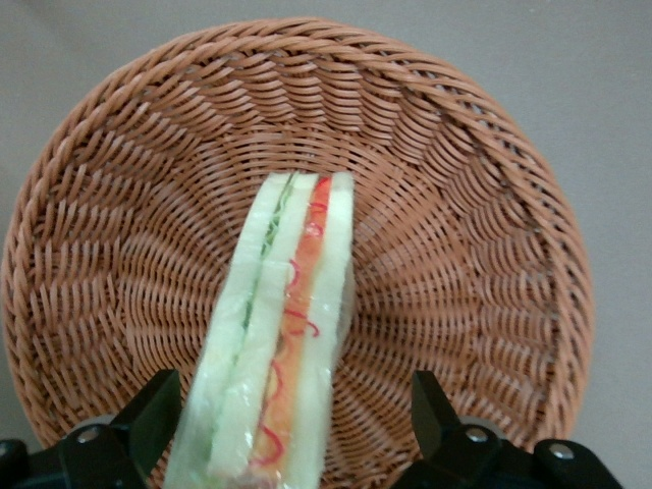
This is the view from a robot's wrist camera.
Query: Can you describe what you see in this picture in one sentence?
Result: A sandwich in clear wrapping, with green and orange-red fillings, lies over a round brown wicker basket on a plain grey surface, with two black gripper fingers at the bottom edge.
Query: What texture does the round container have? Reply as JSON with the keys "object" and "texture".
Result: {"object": "basket", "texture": "woven"}
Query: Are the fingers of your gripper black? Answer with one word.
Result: Yes
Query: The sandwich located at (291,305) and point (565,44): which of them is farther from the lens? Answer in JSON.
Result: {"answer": "point (565,44)"}
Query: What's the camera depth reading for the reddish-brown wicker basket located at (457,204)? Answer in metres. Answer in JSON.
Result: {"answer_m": 0.214}
